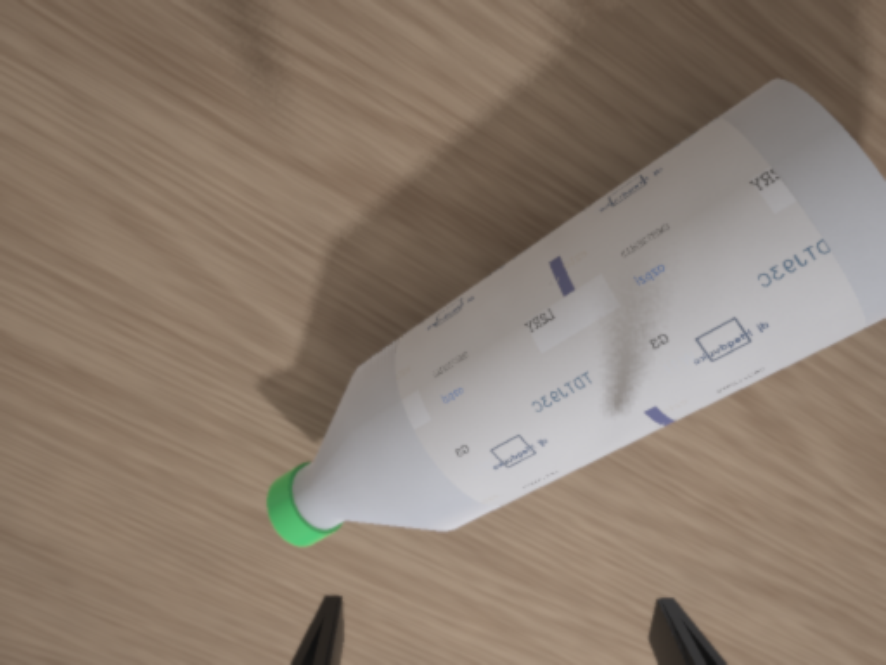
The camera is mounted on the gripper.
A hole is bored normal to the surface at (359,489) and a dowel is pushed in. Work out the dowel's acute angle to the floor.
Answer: 57°
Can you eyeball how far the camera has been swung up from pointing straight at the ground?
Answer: 32°
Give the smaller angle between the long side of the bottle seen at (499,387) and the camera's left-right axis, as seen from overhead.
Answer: 40°
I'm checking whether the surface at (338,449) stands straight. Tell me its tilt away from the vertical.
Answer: 32°
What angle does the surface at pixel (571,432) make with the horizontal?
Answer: 6°
